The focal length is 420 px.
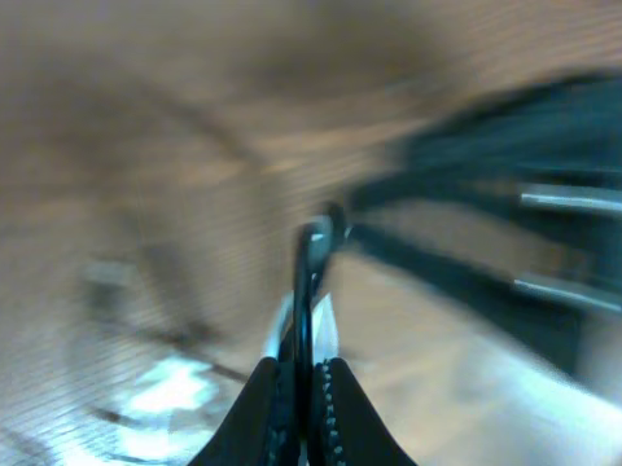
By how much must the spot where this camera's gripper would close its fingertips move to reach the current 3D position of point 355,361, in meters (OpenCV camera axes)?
(0.033, 0.056, 0.197)

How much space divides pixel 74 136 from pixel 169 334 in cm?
12.2

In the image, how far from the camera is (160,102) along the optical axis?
0.253 m

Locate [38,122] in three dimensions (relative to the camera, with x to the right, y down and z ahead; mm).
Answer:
(-146, -59, 221)

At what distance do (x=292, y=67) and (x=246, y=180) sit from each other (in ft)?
0.304

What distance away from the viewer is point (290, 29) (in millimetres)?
303

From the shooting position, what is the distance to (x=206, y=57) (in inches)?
10.65

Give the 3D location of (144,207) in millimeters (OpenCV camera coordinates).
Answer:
(-96, -15, 241)

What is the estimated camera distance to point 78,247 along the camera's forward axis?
0.222 meters

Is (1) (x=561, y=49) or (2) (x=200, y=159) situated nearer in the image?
(2) (x=200, y=159)

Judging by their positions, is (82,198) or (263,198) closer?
(82,198)

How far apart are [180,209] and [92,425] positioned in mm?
125

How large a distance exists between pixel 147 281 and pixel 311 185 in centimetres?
12.5

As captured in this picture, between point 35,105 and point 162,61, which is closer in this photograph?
point 35,105

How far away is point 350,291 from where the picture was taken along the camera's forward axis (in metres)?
0.297

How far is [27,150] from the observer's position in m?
0.217

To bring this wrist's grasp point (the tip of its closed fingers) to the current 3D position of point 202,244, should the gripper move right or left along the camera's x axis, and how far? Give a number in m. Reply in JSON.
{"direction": "left", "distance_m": 0.063}

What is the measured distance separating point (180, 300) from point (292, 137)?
0.132 m

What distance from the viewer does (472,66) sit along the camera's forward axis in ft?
1.283

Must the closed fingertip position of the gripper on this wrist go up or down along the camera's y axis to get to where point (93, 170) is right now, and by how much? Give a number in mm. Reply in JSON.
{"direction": "up", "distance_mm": 69}

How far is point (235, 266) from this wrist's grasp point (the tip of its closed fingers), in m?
0.172

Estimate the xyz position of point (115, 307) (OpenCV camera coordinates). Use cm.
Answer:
(-10.6, 4.1, 22.7)

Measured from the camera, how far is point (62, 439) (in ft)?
0.682

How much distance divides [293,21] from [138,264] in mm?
204

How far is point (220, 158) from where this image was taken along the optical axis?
0.266 meters

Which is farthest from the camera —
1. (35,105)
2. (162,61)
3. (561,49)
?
(561,49)

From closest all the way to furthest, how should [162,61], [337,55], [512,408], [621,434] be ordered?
[162,61]
[337,55]
[512,408]
[621,434]
